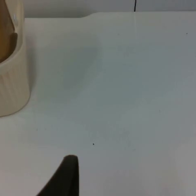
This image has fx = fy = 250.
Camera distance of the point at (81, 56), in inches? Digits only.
23.9
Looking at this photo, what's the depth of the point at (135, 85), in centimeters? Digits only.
53.9
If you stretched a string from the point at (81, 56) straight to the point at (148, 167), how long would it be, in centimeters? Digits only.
31.6
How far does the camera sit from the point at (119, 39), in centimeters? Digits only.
65.3
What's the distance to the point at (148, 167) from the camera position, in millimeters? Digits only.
408
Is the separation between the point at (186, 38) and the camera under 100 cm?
Yes.
